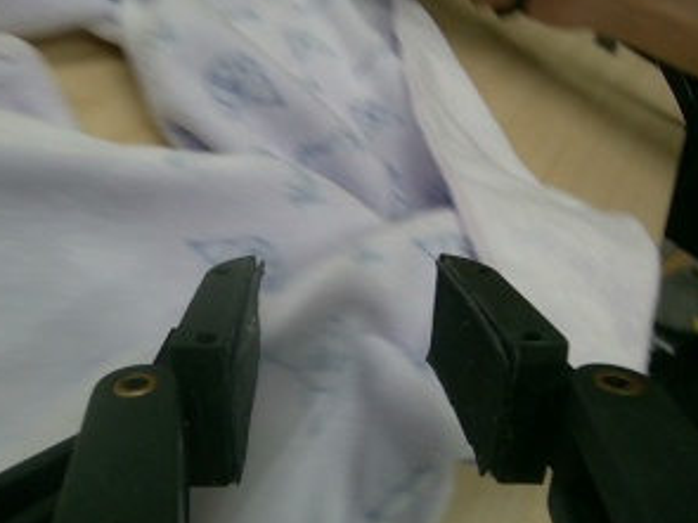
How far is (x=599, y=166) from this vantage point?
1.098 ft

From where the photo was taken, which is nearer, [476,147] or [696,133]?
[476,147]

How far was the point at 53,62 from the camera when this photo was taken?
0.658ft

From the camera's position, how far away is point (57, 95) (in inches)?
7.35

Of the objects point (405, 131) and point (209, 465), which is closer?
point (209, 465)

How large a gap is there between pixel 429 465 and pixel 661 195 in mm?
277

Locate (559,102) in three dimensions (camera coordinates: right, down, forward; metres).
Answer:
(0.143, -0.108, 0.366)

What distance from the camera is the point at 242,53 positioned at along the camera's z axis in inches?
8.52

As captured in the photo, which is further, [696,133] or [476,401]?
[696,133]

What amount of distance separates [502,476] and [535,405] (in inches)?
0.51

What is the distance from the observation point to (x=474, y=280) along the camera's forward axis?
0.095 metres

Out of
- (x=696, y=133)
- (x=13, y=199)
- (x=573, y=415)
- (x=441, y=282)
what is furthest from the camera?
(x=696, y=133)

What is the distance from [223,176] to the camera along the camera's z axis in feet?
0.567

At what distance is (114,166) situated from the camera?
0.158 m

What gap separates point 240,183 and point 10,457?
0.106m

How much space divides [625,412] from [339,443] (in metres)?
0.090

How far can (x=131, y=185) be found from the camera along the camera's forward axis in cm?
15.8

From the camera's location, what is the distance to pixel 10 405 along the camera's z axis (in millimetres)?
115

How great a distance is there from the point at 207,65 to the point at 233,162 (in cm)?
6.0

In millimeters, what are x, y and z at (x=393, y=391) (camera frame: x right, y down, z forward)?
(13, 39, 154)

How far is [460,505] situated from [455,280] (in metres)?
0.098

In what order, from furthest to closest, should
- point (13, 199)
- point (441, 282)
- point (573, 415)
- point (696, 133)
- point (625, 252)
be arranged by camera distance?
1. point (696, 133)
2. point (625, 252)
3. point (13, 199)
4. point (441, 282)
5. point (573, 415)

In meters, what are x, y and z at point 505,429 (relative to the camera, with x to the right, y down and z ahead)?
(0.023, 0.025, 0.078)
